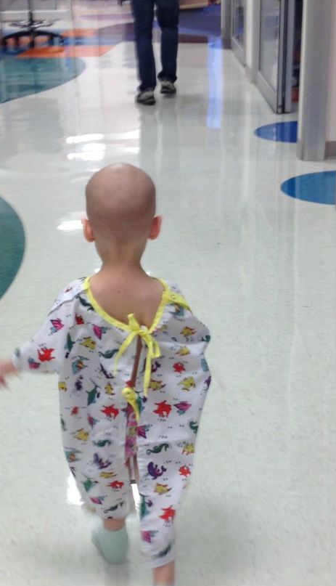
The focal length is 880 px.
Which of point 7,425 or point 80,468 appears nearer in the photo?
point 80,468

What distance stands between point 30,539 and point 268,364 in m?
0.99

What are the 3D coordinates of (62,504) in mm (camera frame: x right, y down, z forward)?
(-243, 488, 2013)

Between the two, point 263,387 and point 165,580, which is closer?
point 165,580

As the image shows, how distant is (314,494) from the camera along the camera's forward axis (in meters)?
2.01

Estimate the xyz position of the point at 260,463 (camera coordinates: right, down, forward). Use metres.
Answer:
(0.23, 0.42, 2.14)

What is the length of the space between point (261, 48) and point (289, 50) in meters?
0.89

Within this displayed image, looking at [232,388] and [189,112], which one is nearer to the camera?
[232,388]

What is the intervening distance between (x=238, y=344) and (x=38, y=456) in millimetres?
815

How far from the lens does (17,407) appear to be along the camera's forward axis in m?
2.44

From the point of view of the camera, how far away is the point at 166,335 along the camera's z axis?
1.51 metres

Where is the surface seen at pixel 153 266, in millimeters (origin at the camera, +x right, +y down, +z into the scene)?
(-56, -103, 3366)

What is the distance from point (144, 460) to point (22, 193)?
3022 mm

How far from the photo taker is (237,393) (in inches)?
96.9

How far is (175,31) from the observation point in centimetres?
633

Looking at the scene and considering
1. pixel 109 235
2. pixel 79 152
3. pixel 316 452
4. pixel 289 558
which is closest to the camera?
pixel 109 235

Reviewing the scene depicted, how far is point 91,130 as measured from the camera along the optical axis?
225 inches

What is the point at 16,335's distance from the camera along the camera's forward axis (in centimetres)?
285

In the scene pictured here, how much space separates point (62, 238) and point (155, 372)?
228cm

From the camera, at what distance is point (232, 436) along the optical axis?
2.26m

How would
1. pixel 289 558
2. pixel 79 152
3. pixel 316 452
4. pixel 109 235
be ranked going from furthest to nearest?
pixel 79 152, pixel 316 452, pixel 289 558, pixel 109 235

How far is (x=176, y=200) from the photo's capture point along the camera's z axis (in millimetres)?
4179

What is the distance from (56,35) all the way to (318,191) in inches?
242
